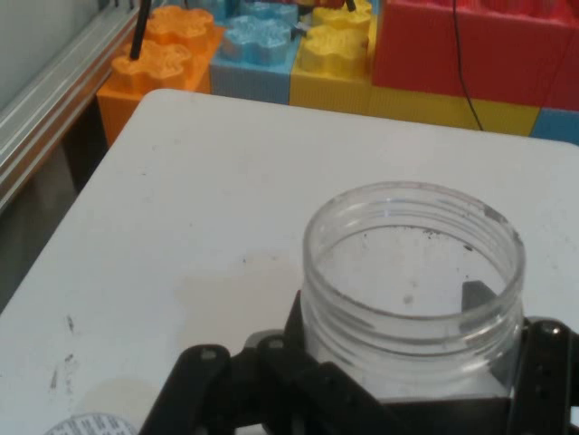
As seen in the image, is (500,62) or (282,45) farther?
(282,45)

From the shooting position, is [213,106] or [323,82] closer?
[213,106]

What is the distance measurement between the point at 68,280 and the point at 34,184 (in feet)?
1.467

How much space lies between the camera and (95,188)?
1.934 ft

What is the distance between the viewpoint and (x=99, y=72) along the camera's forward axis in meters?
0.884

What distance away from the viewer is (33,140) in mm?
732

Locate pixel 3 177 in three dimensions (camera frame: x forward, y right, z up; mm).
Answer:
(674, -352, 47)

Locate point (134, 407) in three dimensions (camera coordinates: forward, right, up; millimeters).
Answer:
(421, -121, -146)

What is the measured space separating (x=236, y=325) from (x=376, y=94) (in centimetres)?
60.5

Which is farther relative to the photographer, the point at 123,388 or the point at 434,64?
the point at 434,64

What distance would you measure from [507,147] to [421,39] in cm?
28.0

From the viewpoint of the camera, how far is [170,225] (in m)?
0.560

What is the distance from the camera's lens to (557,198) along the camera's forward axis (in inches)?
24.94

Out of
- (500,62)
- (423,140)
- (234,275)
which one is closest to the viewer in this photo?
(234,275)

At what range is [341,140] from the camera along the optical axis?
2.242 ft

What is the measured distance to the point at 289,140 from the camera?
0.676 metres

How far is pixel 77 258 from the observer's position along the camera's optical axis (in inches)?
20.48

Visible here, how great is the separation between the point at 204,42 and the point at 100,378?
0.706 meters

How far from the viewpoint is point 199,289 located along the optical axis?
50.5cm

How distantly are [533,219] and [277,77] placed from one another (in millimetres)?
529

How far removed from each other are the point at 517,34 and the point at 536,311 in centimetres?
52.3

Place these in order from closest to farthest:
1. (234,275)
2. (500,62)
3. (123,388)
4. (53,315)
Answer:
(123,388) → (53,315) → (234,275) → (500,62)

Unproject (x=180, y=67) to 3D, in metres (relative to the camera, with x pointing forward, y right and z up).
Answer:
(0.888, -0.181, 0.240)
